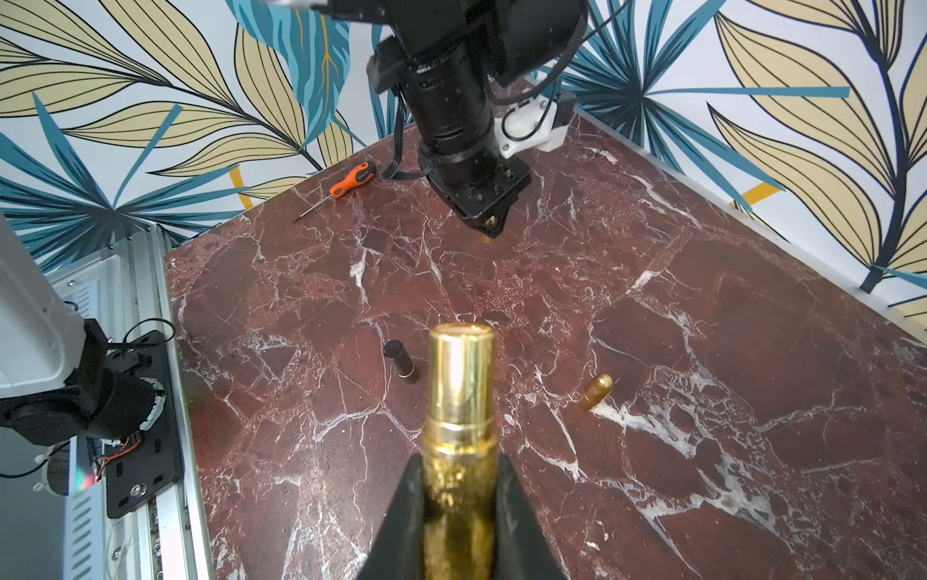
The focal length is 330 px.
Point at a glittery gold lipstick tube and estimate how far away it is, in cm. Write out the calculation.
Location: (461, 431)
Edge pixels: (422, 452), (498, 452)
Apparent size = 498 - 422 = 76 px
Physical size ≈ 1.8 cm
Depth = focal length × physical size / apparent size = 330 × 1.8 / 76 = 7.8 cm
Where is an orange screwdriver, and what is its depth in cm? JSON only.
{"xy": [362, 174], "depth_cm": 53.3}
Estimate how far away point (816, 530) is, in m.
0.277
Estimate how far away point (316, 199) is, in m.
0.544
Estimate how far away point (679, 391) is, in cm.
34.2
